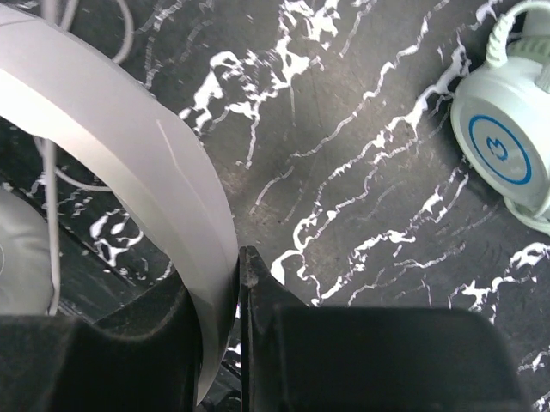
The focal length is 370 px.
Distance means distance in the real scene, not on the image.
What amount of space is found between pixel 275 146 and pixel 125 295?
0.650ft

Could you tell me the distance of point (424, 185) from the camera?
1.007 feet

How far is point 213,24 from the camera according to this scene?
280 millimetres

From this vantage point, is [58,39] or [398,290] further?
[398,290]

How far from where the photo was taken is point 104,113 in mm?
81

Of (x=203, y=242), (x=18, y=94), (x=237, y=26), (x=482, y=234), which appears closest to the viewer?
(x=18, y=94)

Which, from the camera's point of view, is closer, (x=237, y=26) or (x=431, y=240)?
(x=237, y=26)

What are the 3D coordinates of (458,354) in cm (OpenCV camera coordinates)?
(1.6, 1.3, 3.3)

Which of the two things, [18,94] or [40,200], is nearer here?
[18,94]

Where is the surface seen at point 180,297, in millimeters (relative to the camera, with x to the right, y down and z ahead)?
(-23, 22, 89)

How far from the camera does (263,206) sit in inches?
12.46

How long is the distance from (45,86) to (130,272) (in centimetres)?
29.3

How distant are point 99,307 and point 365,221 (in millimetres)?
266

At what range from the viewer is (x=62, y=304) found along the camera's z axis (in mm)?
352

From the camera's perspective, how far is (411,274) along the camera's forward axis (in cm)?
32.8

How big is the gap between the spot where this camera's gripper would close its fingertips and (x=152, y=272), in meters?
0.21

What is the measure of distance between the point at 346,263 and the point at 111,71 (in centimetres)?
27.2

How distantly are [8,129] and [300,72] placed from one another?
0.26 metres

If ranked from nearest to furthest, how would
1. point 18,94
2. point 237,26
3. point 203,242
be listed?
point 18,94
point 203,242
point 237,26

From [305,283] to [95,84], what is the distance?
0.911ft

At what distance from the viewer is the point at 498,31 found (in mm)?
216

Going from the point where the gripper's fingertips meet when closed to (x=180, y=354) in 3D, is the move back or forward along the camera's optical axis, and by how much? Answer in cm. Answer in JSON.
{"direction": "back", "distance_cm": 7.5}

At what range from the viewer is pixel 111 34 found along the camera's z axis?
28.3cm

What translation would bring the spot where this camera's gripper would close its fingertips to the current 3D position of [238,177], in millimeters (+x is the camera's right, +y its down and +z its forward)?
(-10, -43, 163)

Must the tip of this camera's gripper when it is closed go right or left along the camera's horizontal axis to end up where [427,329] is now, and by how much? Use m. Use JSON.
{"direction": "right", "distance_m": 0.035}

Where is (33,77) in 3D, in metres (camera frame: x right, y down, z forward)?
(-0.050, -0.027, 0.072)

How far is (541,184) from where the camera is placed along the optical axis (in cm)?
22.1
